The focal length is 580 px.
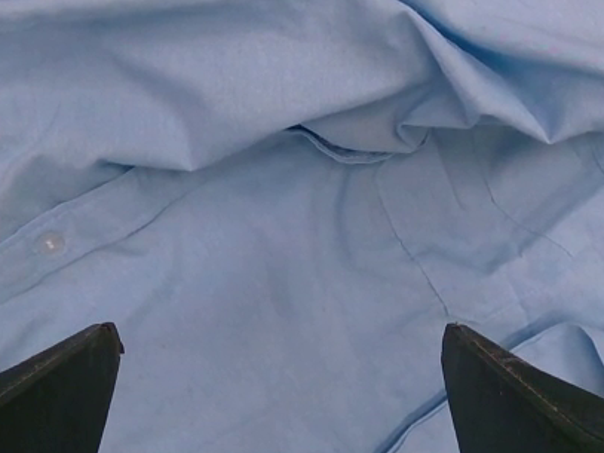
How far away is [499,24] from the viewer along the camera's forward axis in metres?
0.223

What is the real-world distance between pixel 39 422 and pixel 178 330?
0.627 ft

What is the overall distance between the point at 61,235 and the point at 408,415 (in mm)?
199

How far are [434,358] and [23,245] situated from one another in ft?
0.707

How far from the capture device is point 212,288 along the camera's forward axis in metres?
0.299

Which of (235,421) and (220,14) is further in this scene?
(235,421)

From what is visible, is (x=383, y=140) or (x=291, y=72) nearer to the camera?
(x=291, y=72)

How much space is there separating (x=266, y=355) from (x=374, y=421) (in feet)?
0.220

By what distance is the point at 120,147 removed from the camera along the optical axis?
0.846ft

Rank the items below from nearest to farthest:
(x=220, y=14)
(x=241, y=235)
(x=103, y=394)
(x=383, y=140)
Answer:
1. (x=103, y=394)
2. (x=220, y=14)
3. (x=383, y=140)
4. (x=241, y=235)

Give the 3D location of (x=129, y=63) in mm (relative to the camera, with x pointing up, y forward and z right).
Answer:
(71, 259, -75)

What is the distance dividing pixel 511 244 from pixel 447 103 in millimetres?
116

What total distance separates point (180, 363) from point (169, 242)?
0.061 meters

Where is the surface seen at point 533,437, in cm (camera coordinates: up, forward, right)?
(-3.4, 9.0, 3.7)

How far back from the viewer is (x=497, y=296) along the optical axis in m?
0.318

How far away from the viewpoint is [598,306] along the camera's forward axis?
32.8 cm

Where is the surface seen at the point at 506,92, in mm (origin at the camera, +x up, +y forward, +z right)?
(52, 230, 80)

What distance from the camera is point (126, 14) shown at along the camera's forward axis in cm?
24.3

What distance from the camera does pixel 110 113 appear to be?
26.2cm

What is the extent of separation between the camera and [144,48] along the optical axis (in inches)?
10.02

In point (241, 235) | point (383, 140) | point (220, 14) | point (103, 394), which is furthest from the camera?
point (241, 235)

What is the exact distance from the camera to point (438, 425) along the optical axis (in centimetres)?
30.3

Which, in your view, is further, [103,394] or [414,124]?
[414,124]
